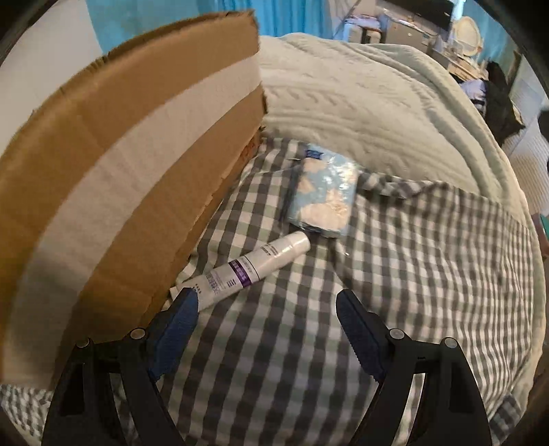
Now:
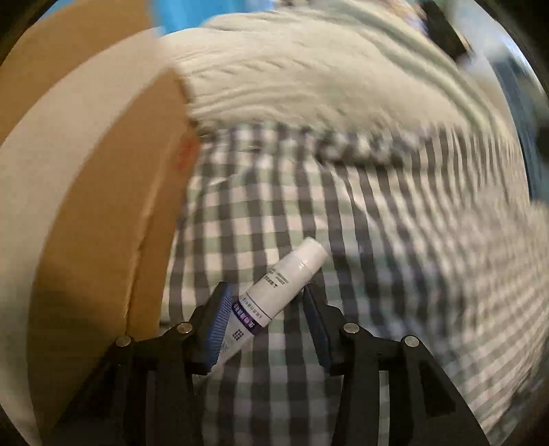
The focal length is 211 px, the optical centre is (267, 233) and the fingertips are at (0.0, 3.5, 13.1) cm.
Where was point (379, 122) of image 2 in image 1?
[393, 166]
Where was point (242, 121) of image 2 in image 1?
[295, 138]
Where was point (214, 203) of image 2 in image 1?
[257, 183]
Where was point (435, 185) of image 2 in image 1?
[425, 226]
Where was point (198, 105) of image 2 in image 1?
[267, 114]
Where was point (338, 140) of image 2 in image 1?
[357, 171]
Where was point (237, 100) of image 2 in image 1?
[293, 119]
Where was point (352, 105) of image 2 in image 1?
[376, 148]
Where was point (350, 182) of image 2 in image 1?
[356, 203]
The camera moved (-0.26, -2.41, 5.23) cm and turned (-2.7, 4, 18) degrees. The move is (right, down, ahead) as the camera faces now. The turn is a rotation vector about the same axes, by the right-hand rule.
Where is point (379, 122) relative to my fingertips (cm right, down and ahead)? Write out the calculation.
In image 1: (393, 166)
Lens distortion: too large to triangulate
Depth by eye ~ 14.8 cm
Right of the camera ~ 9.8 cm
Down from the camera ~ -9.8 cm
Offset = (right, down, depth) - fingertips = (9.8, -9.8, 14.8) - (0.0, 3.5, 13.1) = (9.8, -13.3, 1.7) cm
Would closing now pinch that exact spot? no
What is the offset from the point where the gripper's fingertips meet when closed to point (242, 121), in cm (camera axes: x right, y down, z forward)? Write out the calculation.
In image 1: (295, 138)
Lens distortion: too large to triangulate
Depth by eye ~ 15.6 cm
Right of the camera ~ -2.1 cm
Down from the camera ~ -9.2 cm
Offset = (right, down, depth) - fingertips = (-2.1, -9.2, 15.6) - (0.0, 3.5, 13.1) = (-2.1, -12.7, 2.5) cm
Would closing now pinch that exact spot? no
